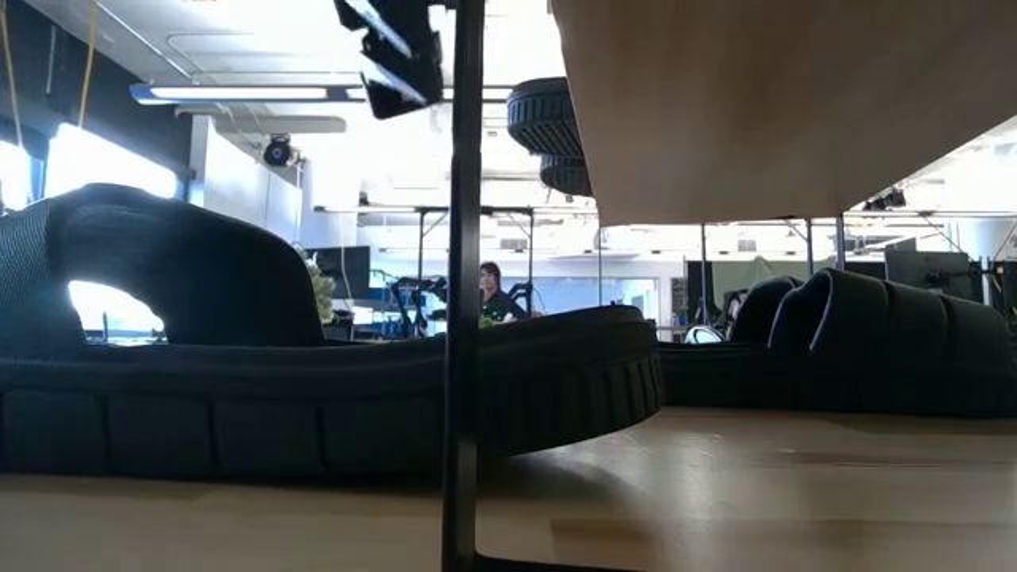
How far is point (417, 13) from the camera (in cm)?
30.2
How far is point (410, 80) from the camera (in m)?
0.331
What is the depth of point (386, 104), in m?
0.421
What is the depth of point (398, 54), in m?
0.348
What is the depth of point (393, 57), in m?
0.346
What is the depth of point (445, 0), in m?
0.380
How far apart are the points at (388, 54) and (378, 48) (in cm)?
1.1
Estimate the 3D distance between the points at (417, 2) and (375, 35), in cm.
7.4
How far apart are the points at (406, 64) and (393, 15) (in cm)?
4.3
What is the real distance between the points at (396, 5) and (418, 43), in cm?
2.7
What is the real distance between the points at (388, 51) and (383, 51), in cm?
0.3
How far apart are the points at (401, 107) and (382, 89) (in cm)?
2.0
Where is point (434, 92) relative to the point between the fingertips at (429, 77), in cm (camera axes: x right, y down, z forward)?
0.1, 0.5, 1.3
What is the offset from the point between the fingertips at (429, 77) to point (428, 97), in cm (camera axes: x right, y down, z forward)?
-0.3, 0.8, 1.1
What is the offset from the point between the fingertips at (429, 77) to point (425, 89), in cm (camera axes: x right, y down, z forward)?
-0.5, 0.2, 1.4
